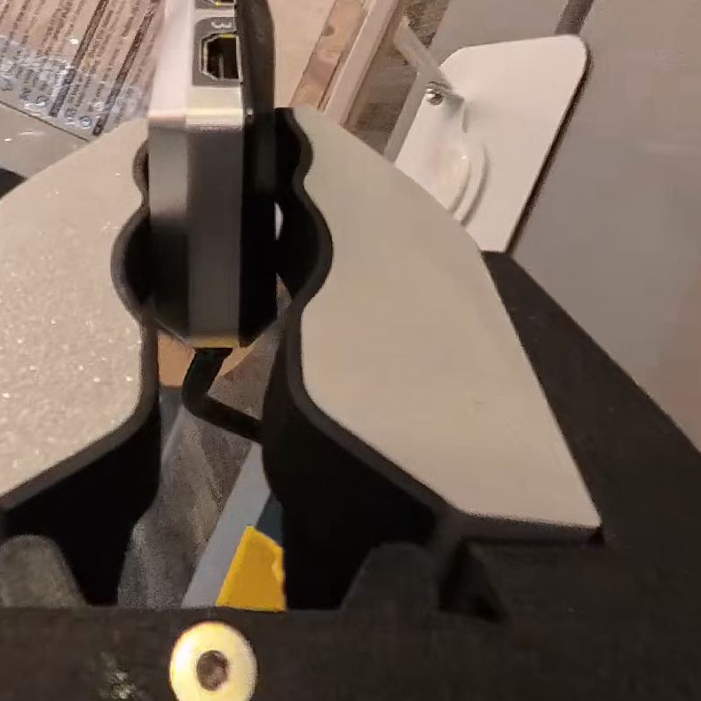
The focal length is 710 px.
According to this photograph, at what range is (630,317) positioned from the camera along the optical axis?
359 millimetres

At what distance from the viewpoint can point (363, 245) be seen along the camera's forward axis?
0.315ft

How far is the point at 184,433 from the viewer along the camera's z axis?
2.920m

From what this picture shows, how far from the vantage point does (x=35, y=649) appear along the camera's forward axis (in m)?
0.054

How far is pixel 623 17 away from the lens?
407mm

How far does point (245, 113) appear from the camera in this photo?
87mm
